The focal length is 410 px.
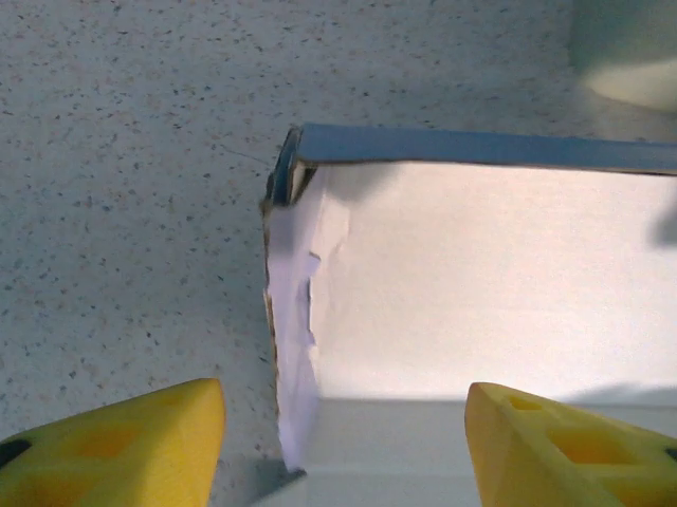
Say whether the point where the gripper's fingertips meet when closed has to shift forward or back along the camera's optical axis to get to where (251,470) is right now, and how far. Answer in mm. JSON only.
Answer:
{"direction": "forward", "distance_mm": 84}

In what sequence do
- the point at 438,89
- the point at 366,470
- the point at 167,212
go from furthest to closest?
the point at 438,89 > the point at 167,212 > the point at 366,470

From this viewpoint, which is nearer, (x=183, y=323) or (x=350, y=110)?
(x=183, y=323)

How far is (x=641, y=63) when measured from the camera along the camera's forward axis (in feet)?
0.657

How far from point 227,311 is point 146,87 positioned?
12.9 cm

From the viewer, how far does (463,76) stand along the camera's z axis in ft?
0.742

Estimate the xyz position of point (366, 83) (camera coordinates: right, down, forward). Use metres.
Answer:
(0.015, -0.092, 0.223)

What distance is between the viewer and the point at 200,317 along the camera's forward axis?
0.628ft

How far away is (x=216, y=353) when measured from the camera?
0.188 m

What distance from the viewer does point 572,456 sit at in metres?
0.071

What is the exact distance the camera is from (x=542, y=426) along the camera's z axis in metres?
0.069

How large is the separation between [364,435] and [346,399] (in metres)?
0.017

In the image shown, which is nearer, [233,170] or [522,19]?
[233,170]

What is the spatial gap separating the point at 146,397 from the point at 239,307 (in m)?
0.114

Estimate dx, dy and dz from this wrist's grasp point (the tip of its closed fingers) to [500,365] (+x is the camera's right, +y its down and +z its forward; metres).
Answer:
(0.067, 0.014, 0.080)

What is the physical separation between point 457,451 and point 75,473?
16.4cm

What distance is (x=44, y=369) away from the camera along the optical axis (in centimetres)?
18.4

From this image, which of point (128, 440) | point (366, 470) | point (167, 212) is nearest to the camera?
point (128, 440)

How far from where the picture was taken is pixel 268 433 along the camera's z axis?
0.594 ft

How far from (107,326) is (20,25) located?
17.5 centimetres

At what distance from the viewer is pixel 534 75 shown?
0.749 ft

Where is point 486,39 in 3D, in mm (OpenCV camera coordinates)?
(84, -122, 232)

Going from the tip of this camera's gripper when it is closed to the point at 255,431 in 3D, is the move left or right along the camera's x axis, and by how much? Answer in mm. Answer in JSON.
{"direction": "left", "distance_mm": 38}

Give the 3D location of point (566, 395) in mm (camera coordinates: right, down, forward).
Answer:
(104, 65, 186)

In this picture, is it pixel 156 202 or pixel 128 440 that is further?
pixel 156 202

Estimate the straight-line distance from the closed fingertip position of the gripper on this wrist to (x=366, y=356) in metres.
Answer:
0.080

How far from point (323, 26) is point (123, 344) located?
19.6 centimetres
